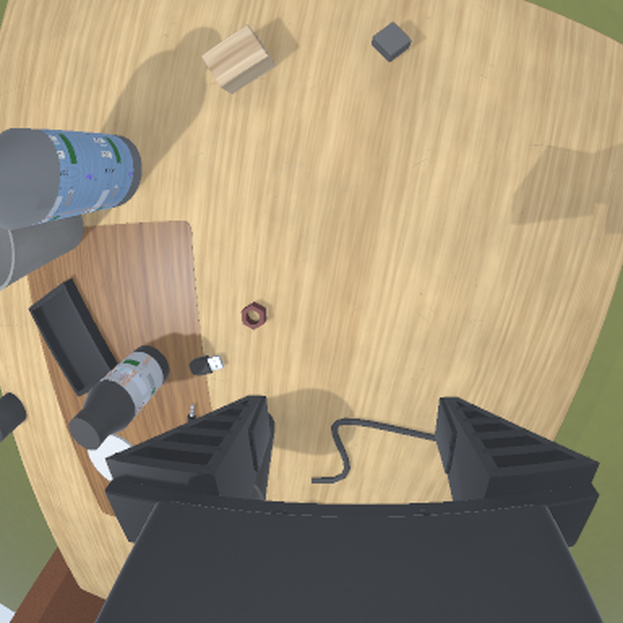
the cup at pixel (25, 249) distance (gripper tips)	27.4 centimetres
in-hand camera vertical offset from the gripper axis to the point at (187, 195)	7.9 centimetres up
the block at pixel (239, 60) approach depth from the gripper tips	15.9 centimetres
